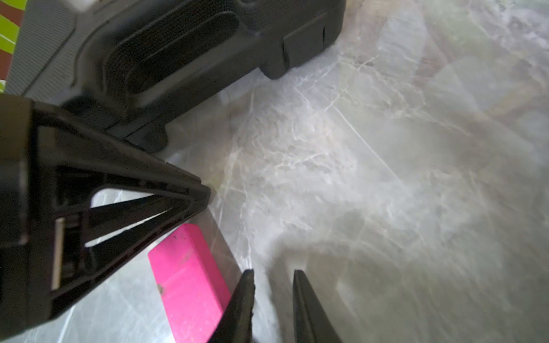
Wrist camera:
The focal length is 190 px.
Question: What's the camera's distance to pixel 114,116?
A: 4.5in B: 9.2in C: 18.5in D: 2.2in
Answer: A

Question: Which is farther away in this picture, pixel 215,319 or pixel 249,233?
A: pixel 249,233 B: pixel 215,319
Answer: A

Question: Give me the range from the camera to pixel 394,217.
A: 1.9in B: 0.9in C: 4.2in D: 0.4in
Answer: C

